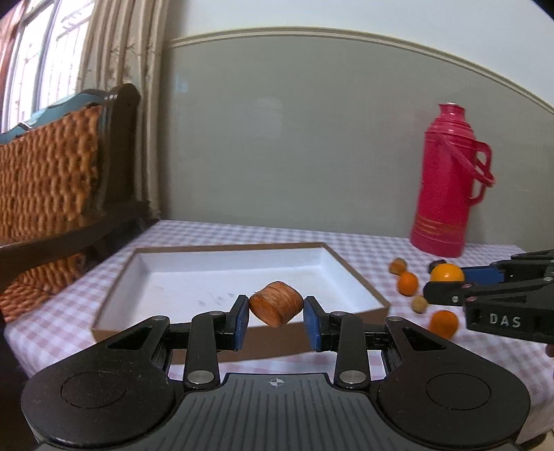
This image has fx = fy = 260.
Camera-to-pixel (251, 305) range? ~0.140 m
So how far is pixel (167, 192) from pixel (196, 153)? ~0.147 m
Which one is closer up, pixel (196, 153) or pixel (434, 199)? pixel (434, 199)
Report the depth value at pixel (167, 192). ~0.712 m
